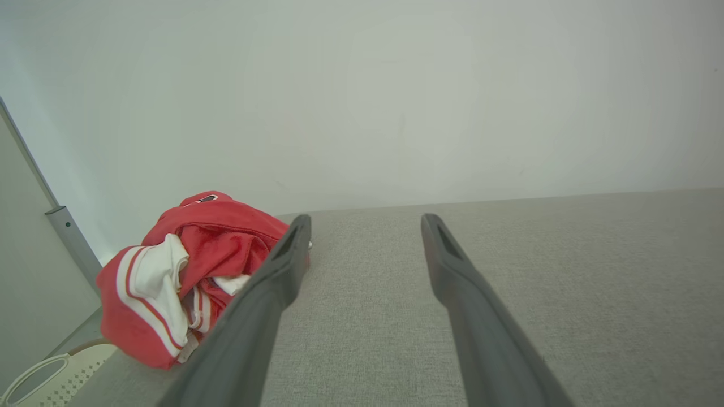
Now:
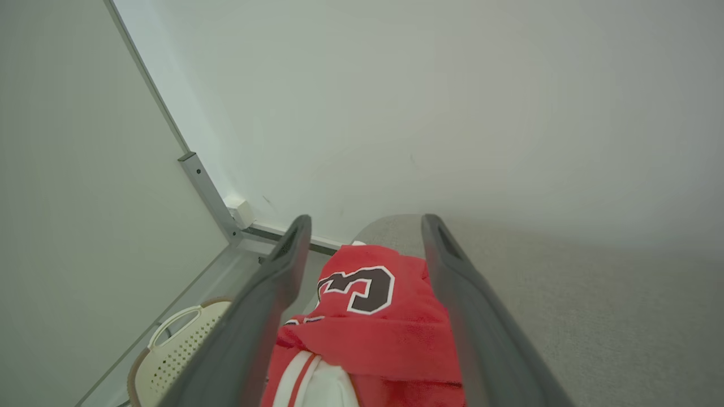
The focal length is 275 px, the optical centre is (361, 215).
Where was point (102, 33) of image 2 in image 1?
out of view
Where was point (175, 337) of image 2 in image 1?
[39, 393]
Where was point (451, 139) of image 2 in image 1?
[292, 158]
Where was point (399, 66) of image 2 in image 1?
[243, 110]
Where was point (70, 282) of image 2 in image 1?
out of view
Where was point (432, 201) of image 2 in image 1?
[293, 210]
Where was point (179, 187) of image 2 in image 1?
[45, 239]
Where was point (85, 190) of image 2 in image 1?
out of view
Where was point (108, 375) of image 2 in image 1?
out of view
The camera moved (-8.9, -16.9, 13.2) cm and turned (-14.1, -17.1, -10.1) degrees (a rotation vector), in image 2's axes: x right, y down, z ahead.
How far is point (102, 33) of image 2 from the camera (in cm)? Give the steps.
In image 1: out of view, so can't triangulate
Estimated depth: about 48.7 cm
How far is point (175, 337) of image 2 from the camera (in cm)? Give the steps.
In image 1: (39, 393)
Lens distortion: too large to triangulate
Estimated depth: about 59.5 cm
